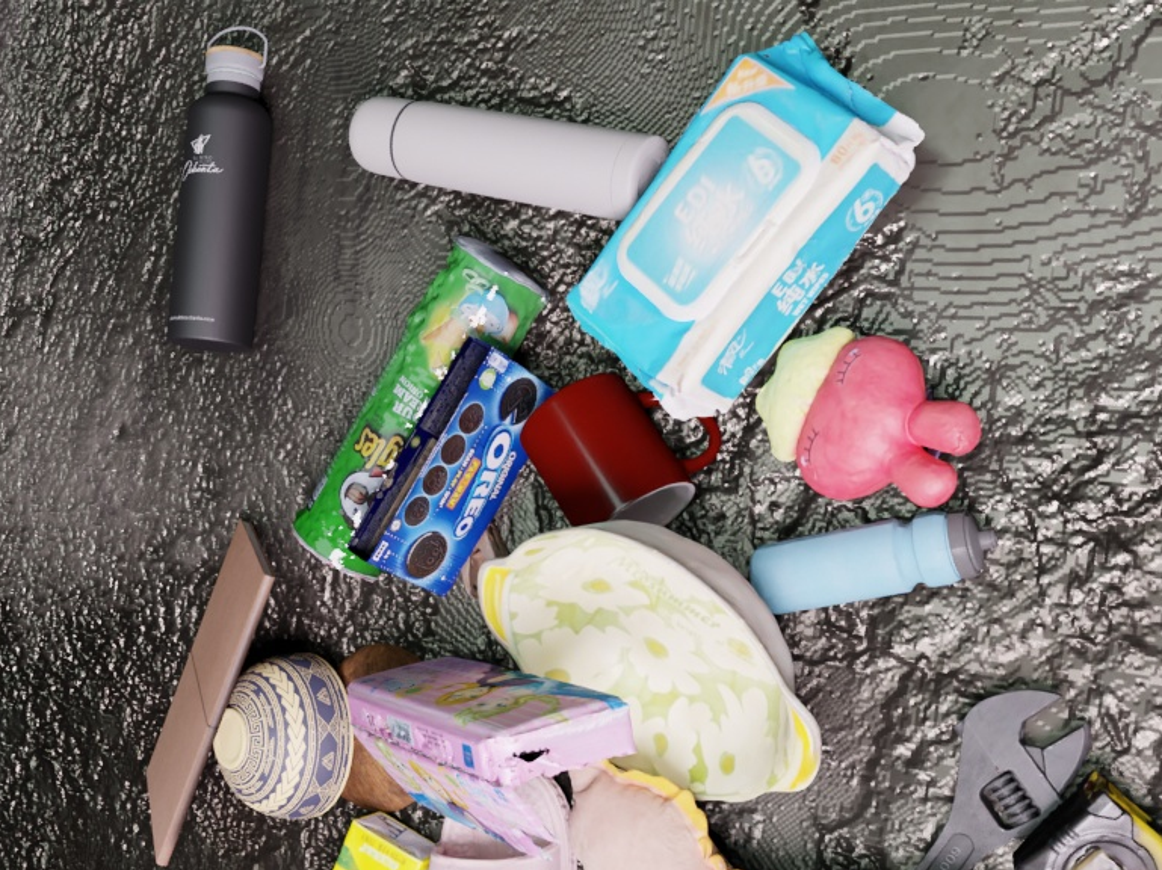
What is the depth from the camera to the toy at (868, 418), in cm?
74.9
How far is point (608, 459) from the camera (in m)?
0.783
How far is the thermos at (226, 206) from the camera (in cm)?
99.8
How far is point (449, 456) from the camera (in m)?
0.841
